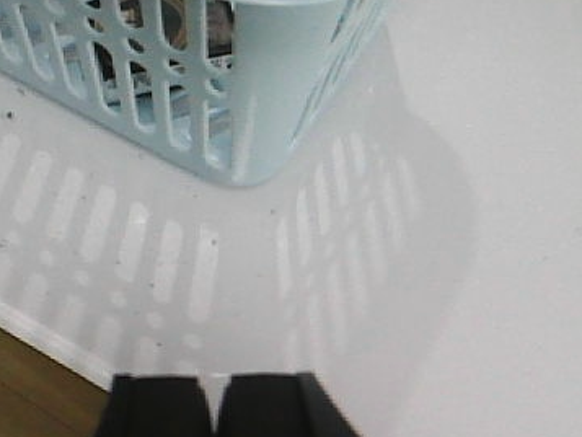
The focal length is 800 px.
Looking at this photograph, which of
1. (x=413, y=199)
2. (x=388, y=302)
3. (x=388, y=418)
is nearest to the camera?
(x=388, y=418)

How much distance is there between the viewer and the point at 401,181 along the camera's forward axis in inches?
16.23

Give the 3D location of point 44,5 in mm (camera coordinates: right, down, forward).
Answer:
(-101, -88, 323)

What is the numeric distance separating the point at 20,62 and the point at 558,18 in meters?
0.301

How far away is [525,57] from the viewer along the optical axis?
0.462 metres

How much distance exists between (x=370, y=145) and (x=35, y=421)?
87.1 cm

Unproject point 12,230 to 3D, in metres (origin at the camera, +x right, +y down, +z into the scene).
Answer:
(-0.132, 0.006, 0.370)

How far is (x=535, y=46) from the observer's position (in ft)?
1.533

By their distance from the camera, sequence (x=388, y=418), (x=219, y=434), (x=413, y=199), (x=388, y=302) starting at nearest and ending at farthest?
(x=219, y=434)
(x=388, y=418)
(x=388, y=302)
(x=413, y=199)

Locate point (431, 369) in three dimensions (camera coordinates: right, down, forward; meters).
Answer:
(0.061, 0.067, 0.366)

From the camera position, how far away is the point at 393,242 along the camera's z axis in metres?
0.394

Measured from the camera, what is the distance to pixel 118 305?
14.16 inches

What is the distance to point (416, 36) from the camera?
0.461 meters

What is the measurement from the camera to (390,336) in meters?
0.370

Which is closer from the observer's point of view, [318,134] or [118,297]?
[118,297]

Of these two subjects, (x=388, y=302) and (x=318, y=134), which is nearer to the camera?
(x=388, y=302)

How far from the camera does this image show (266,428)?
0.101 meters

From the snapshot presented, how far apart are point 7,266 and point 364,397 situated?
0.172 metres

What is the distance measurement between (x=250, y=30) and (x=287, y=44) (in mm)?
15

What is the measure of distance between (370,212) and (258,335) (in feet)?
0.283

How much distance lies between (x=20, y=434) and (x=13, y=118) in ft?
2.718

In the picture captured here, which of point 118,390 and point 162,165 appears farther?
point 162,165

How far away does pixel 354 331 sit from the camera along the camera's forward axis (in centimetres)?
36.9
